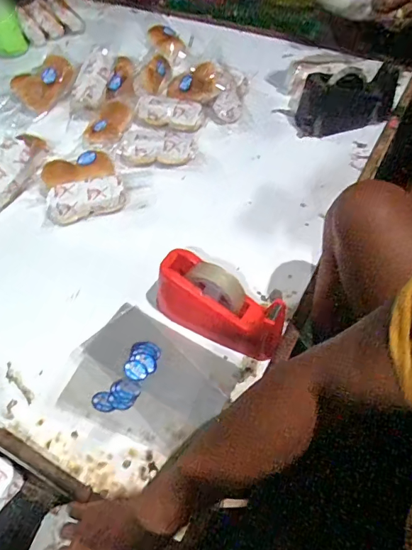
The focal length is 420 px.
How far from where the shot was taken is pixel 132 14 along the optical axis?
1.466 metres

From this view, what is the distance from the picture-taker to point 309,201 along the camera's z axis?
0.847m

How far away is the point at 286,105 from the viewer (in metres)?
1.068

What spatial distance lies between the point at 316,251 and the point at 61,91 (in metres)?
0.772

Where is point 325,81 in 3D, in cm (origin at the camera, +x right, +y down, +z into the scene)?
(26.1, -42.2, 95.7)

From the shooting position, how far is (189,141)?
3.023 feet

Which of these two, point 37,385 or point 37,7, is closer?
point 37,385

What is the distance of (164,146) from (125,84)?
250 millimetres

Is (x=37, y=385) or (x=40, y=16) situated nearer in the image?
(x=37, y=385)

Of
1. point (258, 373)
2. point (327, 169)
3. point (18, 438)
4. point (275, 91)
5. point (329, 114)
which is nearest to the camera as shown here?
point (18, 438)

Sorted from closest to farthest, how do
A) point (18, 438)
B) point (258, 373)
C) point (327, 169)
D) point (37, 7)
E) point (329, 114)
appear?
1. point (18, 438)
2. point (258, 373)
3. point (327, 169)
4. point (329, 114)
5. point (37, 7)

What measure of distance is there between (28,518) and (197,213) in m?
0.594

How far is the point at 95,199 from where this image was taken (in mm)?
781

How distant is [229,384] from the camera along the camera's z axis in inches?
24.78

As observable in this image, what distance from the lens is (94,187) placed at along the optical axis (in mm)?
792

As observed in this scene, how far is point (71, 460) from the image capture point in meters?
0.545

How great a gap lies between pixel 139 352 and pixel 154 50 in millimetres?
899

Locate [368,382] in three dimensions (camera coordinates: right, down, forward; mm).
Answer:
(153, 102, 400)

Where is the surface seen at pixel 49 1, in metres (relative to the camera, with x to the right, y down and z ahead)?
(-0.502, -0.876, 1.364)

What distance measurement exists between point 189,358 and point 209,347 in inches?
1.46

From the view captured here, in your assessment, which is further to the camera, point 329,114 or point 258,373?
point 329,114

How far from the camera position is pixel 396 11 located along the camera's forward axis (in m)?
0.787

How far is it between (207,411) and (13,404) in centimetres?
28.2
